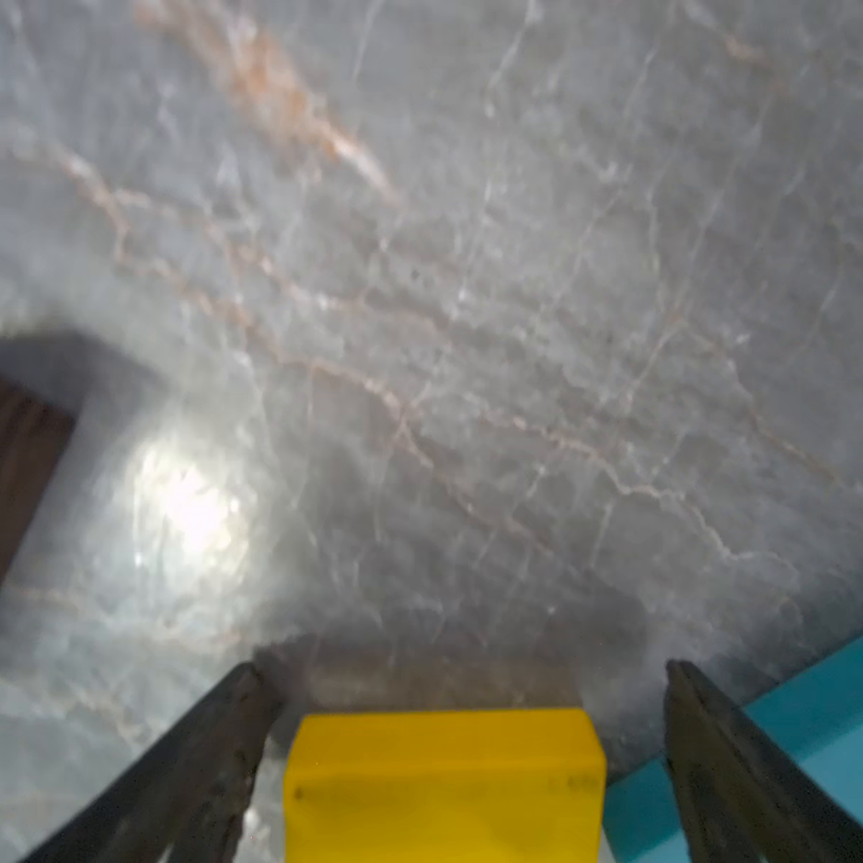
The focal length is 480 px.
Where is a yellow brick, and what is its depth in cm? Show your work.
Location: (472, 786)
Edges: (284, 786), (603, 786)
Apparent size = 603 - 284 = 319 px
Real size ~ 5.8 cm
Distance from the camera = focal length * real size / apparent size = 480 * 5.8 / 319 = 8.7 cm
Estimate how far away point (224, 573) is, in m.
0.092
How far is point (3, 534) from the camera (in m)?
0.081
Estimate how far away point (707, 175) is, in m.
0.086
